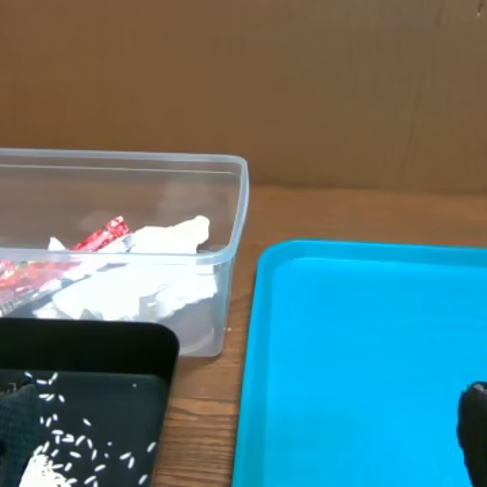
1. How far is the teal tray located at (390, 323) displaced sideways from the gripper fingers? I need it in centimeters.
11.5 centimeters to the right.
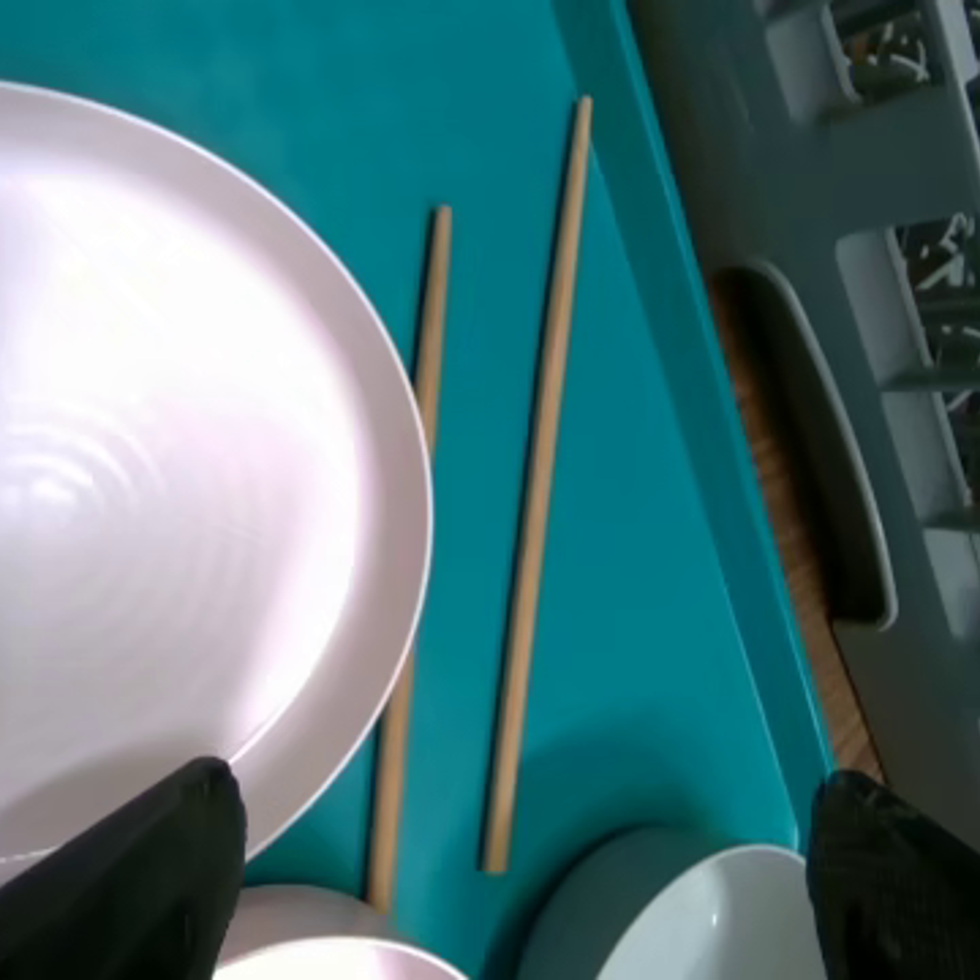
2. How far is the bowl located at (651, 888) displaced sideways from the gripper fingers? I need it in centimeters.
3.7 centimeters to the right.
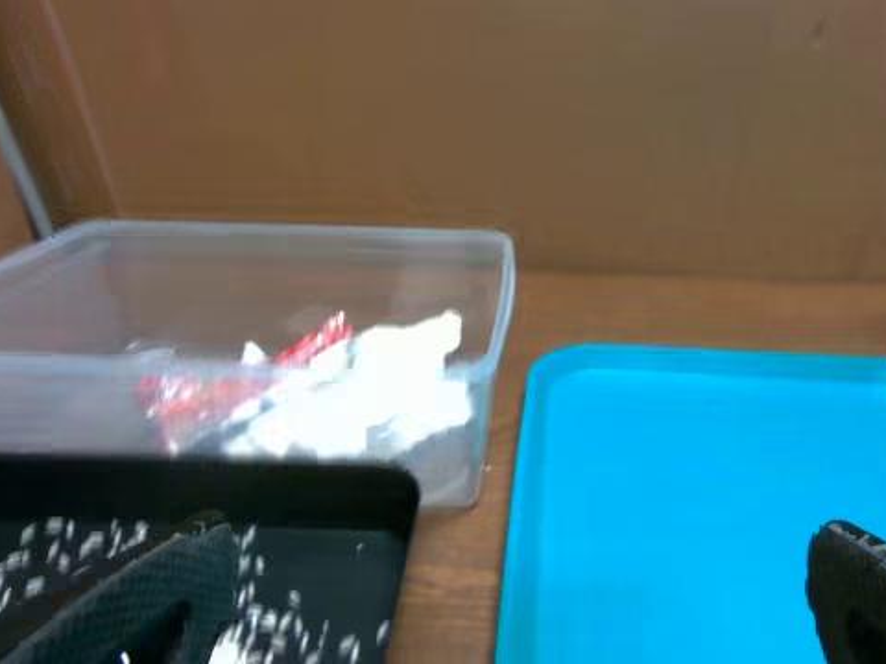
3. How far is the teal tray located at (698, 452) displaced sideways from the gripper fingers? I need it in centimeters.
10.7 centimeters to the right.
